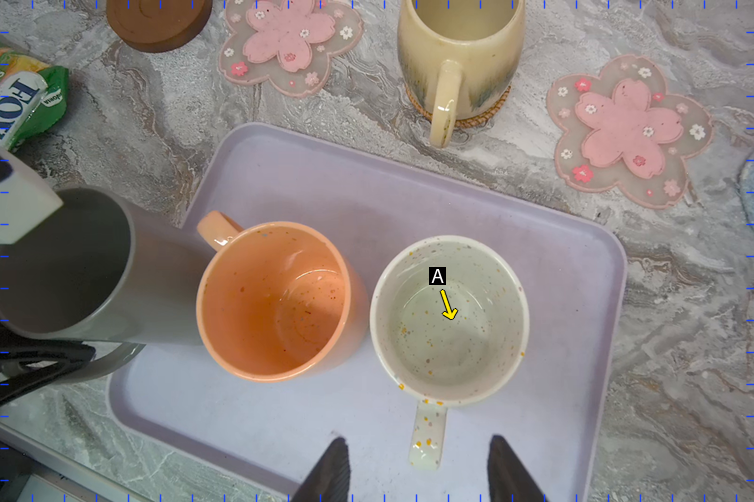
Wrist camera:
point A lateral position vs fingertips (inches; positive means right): 1
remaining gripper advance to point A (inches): 6
